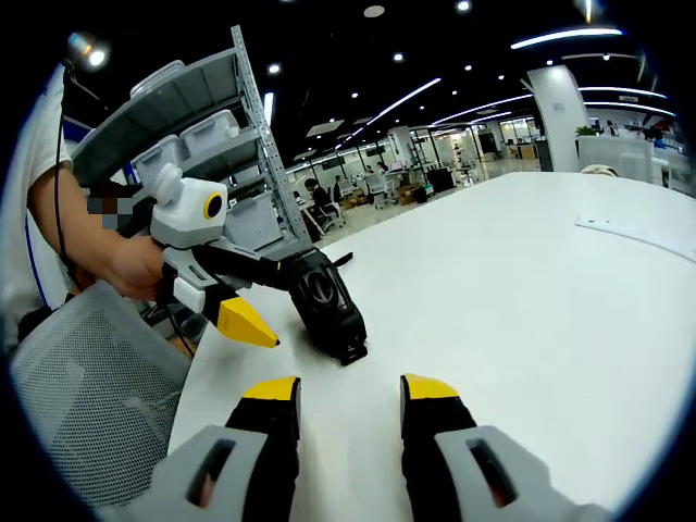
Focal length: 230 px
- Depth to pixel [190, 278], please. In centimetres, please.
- About 15.1 centimetres.
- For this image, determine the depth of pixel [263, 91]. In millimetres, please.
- About 2419 millimetres.
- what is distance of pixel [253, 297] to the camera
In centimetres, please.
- About 40.3 centimetres.
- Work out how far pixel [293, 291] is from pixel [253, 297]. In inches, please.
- About 10.3 inches.
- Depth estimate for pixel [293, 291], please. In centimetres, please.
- About 18.3 centimetres.
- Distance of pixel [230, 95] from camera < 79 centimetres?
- No.
